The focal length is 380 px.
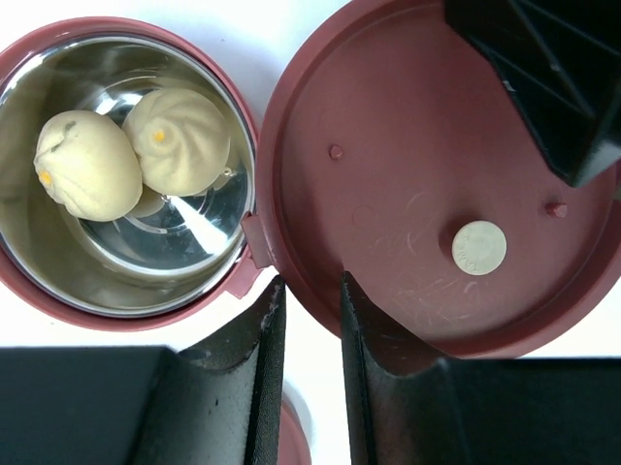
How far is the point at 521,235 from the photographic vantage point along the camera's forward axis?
15.0cm

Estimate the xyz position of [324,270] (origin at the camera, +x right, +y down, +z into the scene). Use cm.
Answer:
(0.3, 1.5, 15.4)

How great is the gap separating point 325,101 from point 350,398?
10.4 centimetres

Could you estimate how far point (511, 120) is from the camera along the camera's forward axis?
14.4cm

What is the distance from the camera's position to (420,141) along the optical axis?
14.7cm

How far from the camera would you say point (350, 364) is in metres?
0.094

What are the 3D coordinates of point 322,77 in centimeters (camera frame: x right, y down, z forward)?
(0.2, -5.9, 14.2)

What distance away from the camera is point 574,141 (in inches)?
4.25

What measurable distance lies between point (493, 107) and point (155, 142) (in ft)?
0.510

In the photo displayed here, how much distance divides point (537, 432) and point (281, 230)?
0.120 meters

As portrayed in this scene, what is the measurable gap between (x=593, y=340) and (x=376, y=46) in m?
0.232

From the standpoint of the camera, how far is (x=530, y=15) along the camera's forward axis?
10.1 centimetres

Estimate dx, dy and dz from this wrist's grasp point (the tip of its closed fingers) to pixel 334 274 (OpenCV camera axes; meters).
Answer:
(0.009, -0.002, 0.005)

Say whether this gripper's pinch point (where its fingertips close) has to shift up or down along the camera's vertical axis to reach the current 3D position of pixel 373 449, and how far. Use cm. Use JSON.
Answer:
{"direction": "down", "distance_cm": 2.2}

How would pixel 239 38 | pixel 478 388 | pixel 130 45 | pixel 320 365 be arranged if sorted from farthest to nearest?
1. pixel 320 365
2. pixel 239 38
3. pixel 130 45
4. pixel 478 388

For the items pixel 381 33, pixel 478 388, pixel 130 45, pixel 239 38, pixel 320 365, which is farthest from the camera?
pixel 320 365

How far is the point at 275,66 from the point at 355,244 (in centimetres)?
13.0

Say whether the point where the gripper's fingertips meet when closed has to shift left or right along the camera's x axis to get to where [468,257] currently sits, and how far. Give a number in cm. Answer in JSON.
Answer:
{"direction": "right", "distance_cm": 6.0}

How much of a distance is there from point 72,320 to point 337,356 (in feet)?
0.497

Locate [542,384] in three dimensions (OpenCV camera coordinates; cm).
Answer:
(1.9, 1.3, 3.2)

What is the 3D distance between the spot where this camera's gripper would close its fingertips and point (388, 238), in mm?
35

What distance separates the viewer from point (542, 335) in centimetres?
14.6

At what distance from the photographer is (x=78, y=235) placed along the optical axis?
0.719 feet

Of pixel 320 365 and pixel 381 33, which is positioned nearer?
pixel 381 33

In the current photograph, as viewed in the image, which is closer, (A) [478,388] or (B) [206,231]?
(A) [478,388]

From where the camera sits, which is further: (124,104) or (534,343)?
(124,104)

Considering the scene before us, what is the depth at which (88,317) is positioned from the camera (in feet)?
0.597
